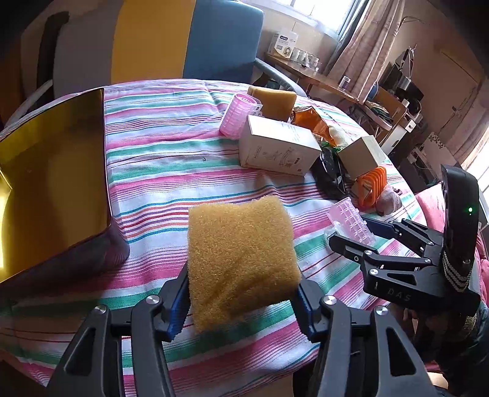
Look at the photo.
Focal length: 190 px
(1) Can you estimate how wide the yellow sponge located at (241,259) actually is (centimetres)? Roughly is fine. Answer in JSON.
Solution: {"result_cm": 6}
